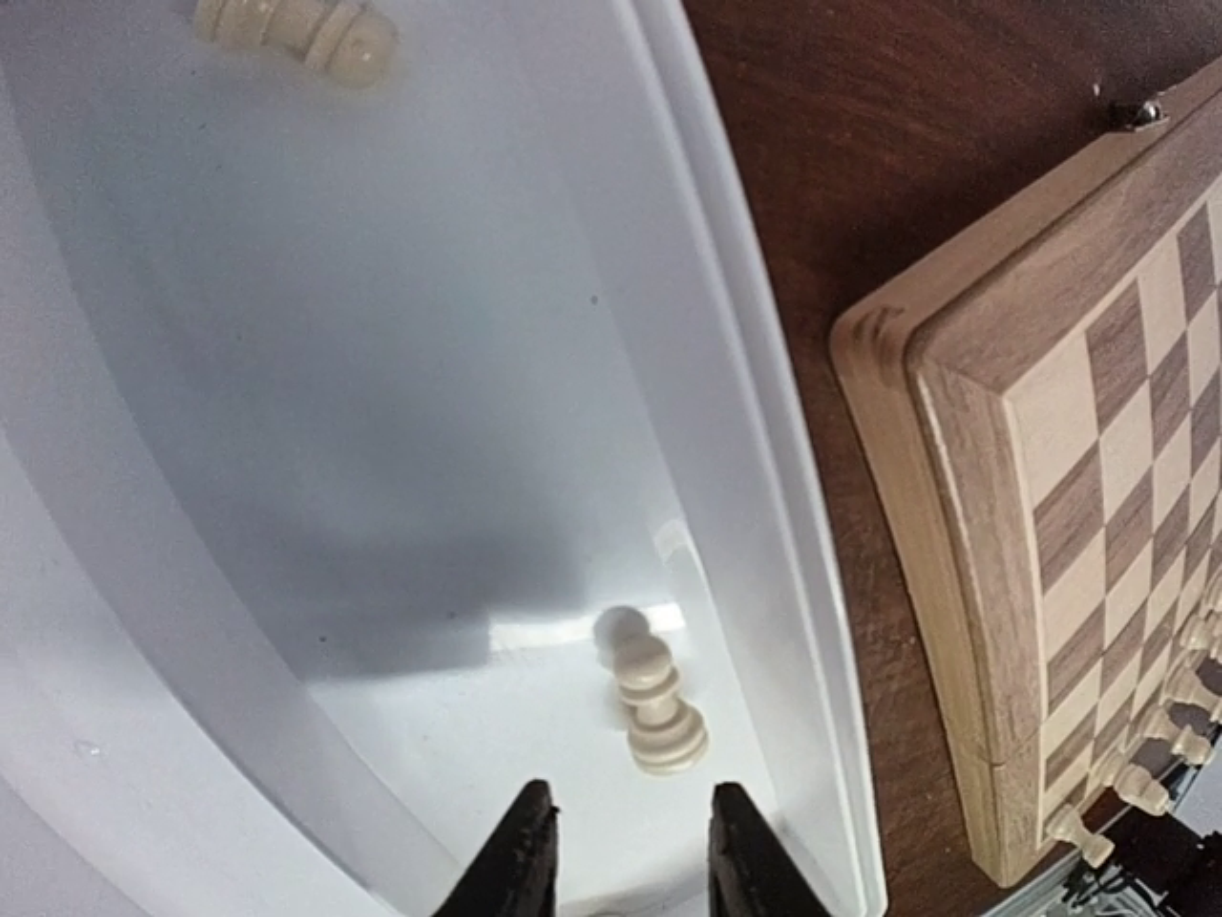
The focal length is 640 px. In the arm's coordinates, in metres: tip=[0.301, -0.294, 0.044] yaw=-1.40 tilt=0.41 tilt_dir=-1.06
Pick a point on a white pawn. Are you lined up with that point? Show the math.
White pawn: at (669, 740)
Spot straight below the gripper: (572, 700)
Gap right in the image ≈ 0.017 m
Gap up in the image ≈ -0.008 m
Image right, in the arm's axes = (cos(yaw), sin(yaw)) = (cos(-1.40), sin(-1.40)) = (0.170, -0.985)
Image up, in the arm's axes = (-sin(yaw), cos(yaw)) = (0.985, 0.170)
Move = gap right × image right + gap up × image up = 0.017 × (0.170, -0.985) + (-0.008) × (0.985, 0.170) = (-0.005, -0.018) m
Target = tip + move = (0.301, -0.294) + (-0.005, -0.018) = (0.296, -0.312) m
Length of the move = √((-0.005)² + (-0.018)²) = 0.019 m
Lined up (within 0.02 m)? 0.019 < 0.02, so yes
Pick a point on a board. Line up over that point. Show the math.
Board: at (1028, 377)
Spot straight below the gripper: (572, 700)
Gap right in the image ≈ 0.089 m
Gap up in the image ≈ 0.065 m
Image right, in the arm's axes = (cos(yaw), sin(yaw)) = (cos(-1.40), sin(-1.40)) = (0.170, -0.985)
Image up, in the arm's axes = (-sin(yaw), cos(yaw)) = (0.985, 0.170)
Move = gap right × image right + gap up × image up = 0.089 × (0.170, -0.985) + 0.065 × (0.985, 0.170) = (0.079, -0.077) m
Target = tip + move = (0.301, -0.294) + (0.079, -0.077) = (0.380, -0.371) m
Length of the move = √(0.079² + (-0.077)²) = 0.110 m
Lined up to begin with (within 0.02 m)? 0.110 ≥ 0.02, so no
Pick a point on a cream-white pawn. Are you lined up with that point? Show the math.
Cream-white pawn: at (1156, 725)
Spot straight below the gripper: (572, 700)
Gap right in the image ≈ 0.263 m
Gap up in the image ≈ -0.094 m
Image right, in the arm's axes = (cos(yaw), sin(yaw)) = (cos(-1.40), sin(-1.40)) = (0.170, -0.985)
Image up, in the arm's axes = (-sin(yaw), cos(yaw)) = (0.985, 0.170)
Move = gap right × image right + gap up × image up = 0.263 × (0.170, -0.985) + (-0.094) × (0.985, 0.170) = (-0.048, -0.275) m
Target = tip + move = (0.301, -0.294) + (-0.048, -0.275) = (0.253, -0.569) m
Length of the move = √((-0.048)² + (-0.275)²) = 0.279 m
Lined up (within 0.02 m)? 0.279 ≥ 0.02, so no
